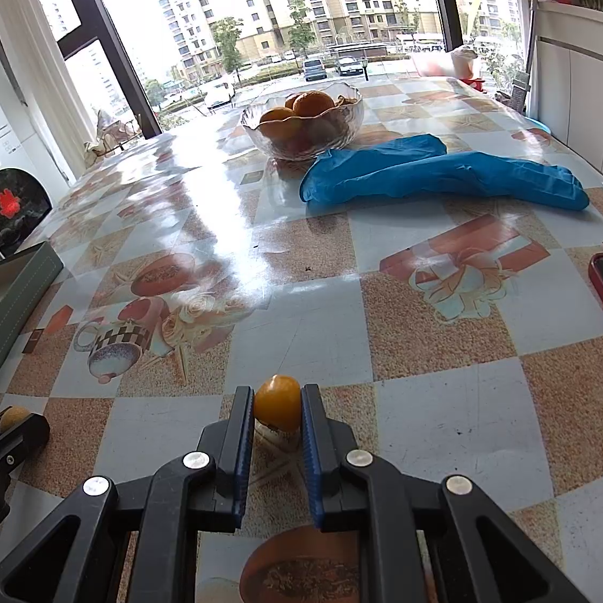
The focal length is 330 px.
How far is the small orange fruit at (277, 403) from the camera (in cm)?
12.0
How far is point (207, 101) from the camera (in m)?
2.85
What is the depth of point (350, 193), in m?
0.21
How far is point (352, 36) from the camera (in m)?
2.47
